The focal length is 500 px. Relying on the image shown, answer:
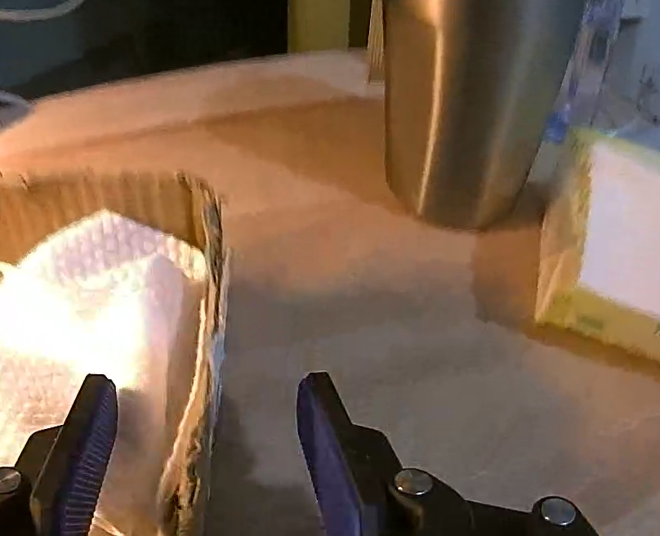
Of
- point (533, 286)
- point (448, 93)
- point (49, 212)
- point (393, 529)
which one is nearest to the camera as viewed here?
point (393, 529)

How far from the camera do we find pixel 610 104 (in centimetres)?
34.1

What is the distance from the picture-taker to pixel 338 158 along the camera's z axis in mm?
274

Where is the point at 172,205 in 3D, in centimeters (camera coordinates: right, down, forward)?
(-4.9, -2.0, 15.3)

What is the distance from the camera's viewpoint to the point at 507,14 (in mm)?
156

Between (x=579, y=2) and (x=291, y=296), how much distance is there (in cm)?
16.8

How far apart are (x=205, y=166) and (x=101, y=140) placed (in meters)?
0.077

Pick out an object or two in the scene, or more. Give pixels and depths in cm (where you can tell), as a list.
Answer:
- cardboard box (18, 208): 14.7 cm
- steel tumbler (474, 45): 16.9 cm
- tissue pack (655, 266)
- white cloth (82, 323): 13.0 cm

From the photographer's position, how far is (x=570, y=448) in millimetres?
166

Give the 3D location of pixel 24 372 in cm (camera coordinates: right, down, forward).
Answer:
(-8.2, 3.0, 11.7)

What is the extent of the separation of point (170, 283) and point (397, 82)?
132 mm

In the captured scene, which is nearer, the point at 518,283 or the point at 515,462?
the point at 515,462

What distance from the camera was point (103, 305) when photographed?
5.23 inches

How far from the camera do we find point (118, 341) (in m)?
0.125

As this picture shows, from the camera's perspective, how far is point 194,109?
0.304 m

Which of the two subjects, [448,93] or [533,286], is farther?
[533,286]

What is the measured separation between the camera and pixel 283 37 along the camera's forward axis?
829 millimetres

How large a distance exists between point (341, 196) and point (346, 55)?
0.173 m
